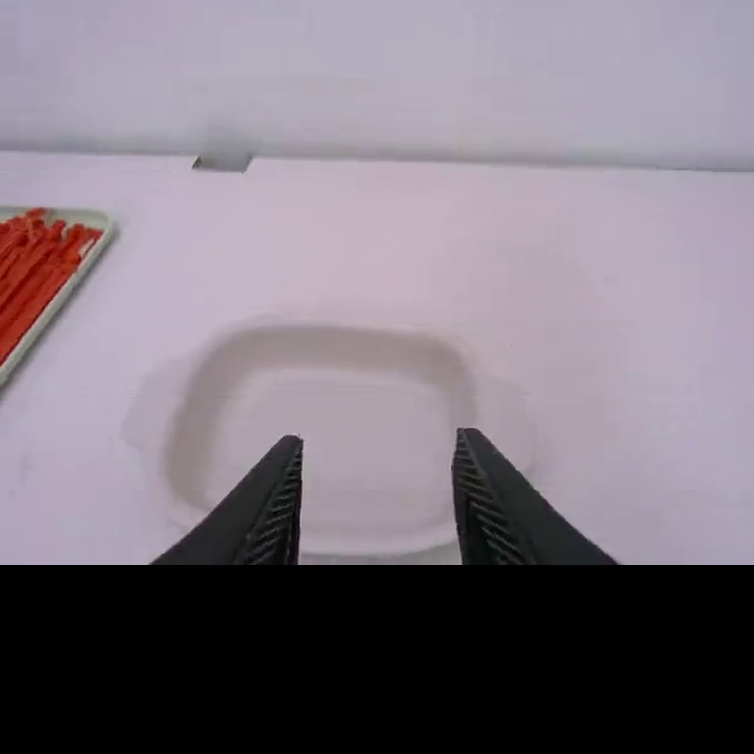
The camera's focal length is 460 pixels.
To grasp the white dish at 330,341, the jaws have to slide left.
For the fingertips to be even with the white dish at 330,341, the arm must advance 21.3 cm.
